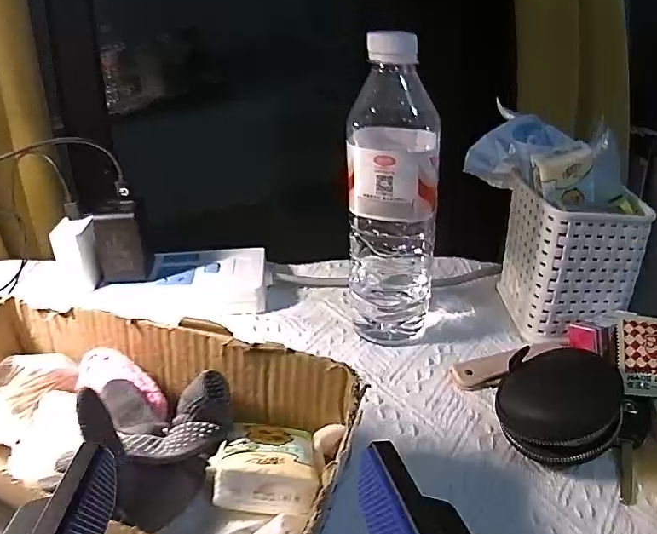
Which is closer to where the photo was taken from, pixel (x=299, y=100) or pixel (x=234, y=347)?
pixel (x=234, y=347)
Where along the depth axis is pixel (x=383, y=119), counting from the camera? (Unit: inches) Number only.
12.9
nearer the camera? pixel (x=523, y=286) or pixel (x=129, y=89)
pixel (x=523, y=286)
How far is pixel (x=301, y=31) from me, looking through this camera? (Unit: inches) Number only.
31.7
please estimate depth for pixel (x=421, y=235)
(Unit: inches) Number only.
14.0
